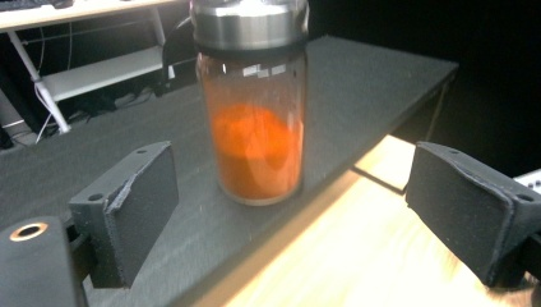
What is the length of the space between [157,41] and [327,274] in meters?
2.251

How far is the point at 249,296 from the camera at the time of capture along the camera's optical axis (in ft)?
1.083

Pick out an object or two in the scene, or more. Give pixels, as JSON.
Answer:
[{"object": "metal lid", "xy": [249, 22]}, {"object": "spice jar", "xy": [254, 101]}]

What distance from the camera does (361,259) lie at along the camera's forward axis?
36.8cm

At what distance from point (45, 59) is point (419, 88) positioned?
6.985ft

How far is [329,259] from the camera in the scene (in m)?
0.369

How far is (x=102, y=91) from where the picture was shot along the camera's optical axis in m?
2.020

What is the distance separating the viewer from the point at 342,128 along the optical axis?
0.769 ft

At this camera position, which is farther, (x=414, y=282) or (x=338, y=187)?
(x=338, y=187)

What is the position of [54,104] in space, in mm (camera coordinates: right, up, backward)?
(-1306, 298, -1657)

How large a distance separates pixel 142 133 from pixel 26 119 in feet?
6.671

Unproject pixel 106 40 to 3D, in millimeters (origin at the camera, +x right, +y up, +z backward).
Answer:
(-1123, 775, -1880)

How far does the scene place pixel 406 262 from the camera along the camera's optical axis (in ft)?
1.187

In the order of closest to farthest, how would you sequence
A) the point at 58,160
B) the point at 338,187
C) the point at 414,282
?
1. the point at 58,160
2. the point at 414,282
3. the point at 338,187

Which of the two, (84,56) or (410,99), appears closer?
(410,99)

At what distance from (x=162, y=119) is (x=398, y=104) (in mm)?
230

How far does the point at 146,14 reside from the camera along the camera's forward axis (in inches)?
78.67

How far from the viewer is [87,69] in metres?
1.758
